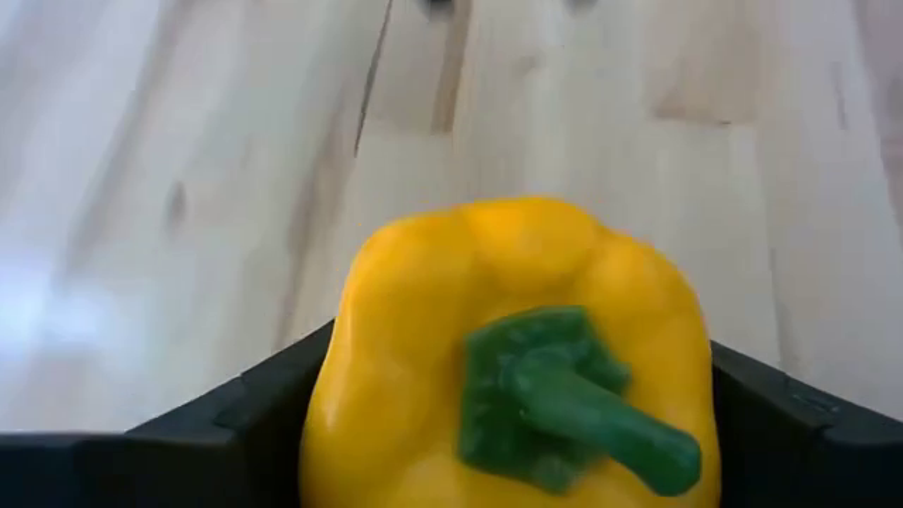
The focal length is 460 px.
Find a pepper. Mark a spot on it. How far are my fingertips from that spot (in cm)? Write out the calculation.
Where the fingertips would meet: at (497, 338), depth ≈ 11.0 cm
Pepper: at (471, 273), depth ≈ 7.1 cm
Ahead = object depth - fingertip depth = 7.1 - 11.0 = -3.9 cm
Right of the fingertips ≈ -0.8 cm
Down from the fingertips ≈ -1.7 cm
Straight-line distance = √(ahead² + right² + down²) = √((-3.9)² + (-0.8)² + (-1.7)²) = 4.3 cm
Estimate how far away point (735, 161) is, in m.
0.19
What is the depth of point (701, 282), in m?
0.17
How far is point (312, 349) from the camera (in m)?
0.09
